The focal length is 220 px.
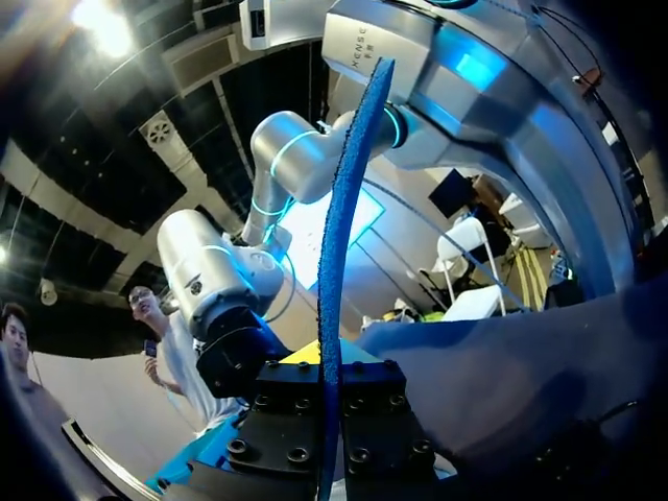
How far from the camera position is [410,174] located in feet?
8.264

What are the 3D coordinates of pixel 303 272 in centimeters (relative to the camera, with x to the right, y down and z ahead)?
(-27.4, 16.3, 208.1)

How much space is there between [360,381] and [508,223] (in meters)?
2.761

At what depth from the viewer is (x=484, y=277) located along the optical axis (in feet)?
6.203

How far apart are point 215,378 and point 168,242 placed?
7.97 inches

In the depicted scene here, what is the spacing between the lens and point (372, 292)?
84.89 inches

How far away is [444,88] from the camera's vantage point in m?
0.236

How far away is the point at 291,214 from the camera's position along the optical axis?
1.972 meters

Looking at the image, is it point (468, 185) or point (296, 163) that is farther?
point (468, 185)

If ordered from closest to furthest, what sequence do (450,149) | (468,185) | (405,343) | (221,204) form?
(450,149) → (405,343) → (468,185) → (221,204)

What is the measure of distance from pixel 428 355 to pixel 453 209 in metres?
2.337

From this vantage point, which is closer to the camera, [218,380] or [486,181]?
[218,380]

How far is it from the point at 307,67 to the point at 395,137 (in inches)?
171.74

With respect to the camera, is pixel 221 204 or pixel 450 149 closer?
pixel 450 149

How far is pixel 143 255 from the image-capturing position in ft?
11.889

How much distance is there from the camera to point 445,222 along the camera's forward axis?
238.5 centimetres

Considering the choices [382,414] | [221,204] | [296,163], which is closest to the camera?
[382,414]

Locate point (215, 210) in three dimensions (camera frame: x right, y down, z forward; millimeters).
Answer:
(-2815, -1098, 4730)

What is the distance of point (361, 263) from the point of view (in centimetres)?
220.8

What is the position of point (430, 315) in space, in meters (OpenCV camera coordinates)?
(0.950, 0.579, 1.926)

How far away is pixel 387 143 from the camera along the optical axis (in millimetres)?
434

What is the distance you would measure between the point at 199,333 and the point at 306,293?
2.115 m

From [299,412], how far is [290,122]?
1.371 ft
